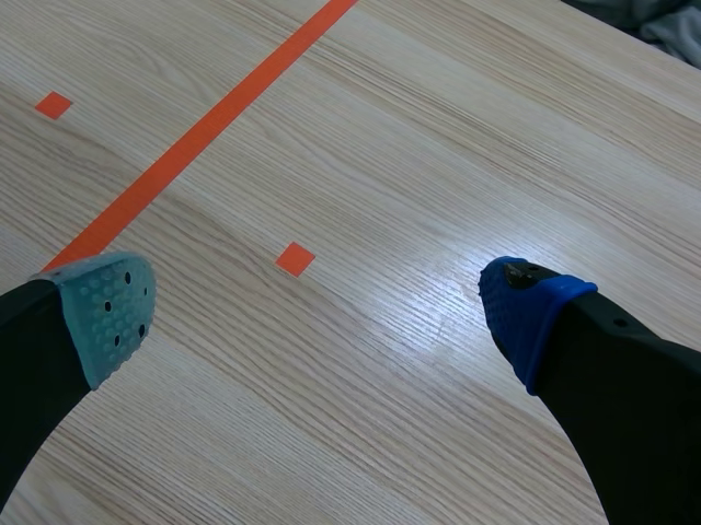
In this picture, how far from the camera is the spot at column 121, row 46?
34.5 cm
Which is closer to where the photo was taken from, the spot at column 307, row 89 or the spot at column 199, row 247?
the spot at column 199, row 247
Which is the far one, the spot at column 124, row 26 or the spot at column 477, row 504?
the spot at column 124, row 26
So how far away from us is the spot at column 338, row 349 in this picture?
27.3 cm
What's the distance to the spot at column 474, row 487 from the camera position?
25.2 cm
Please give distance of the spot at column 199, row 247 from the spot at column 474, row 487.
22.9 cm
